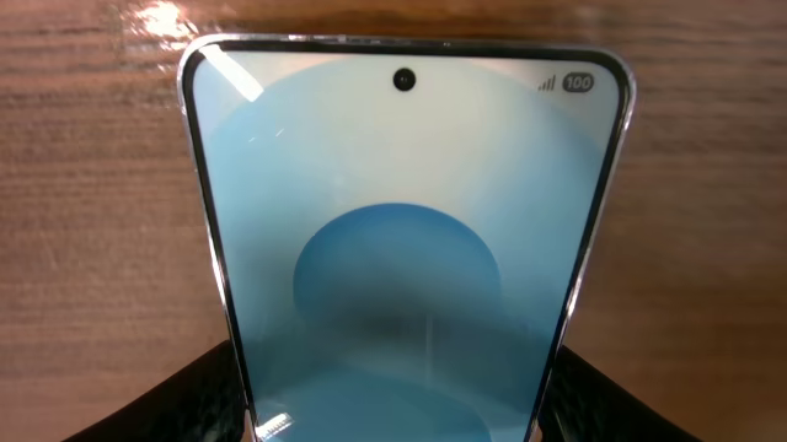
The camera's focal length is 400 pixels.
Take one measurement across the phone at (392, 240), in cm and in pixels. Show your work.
Real size ≈ 7.4 cm
Endpoints: (209, 237), (589, 245)
Apparent size = √((589 − 209)² + (245 − 237)²) = 380 px
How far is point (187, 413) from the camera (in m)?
0.070
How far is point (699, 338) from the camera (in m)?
0.117
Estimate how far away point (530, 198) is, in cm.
7.3
